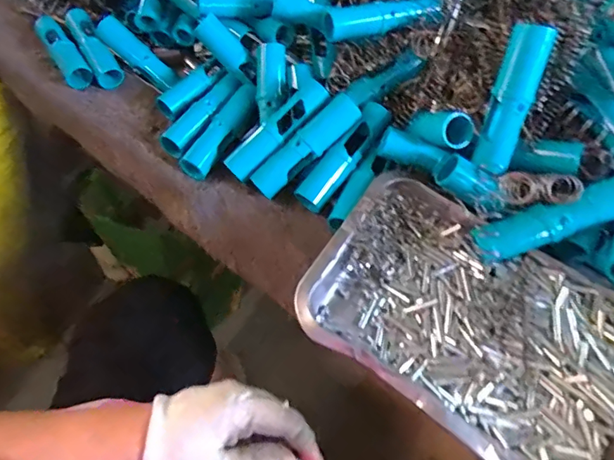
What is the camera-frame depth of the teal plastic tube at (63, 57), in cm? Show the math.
Opposite edges: (40, 16), (86, 88)
Physical size parallel to the image plane ~ 10.3 cm
Size in pixels = sqrt((86 - 40)**2 + (88 - 16)**2) = 85 px
Focal length ~ 480 px
Distance = focal length * physical size / size in pixels = 480 * 10.3 / 85 = 58.2 cm
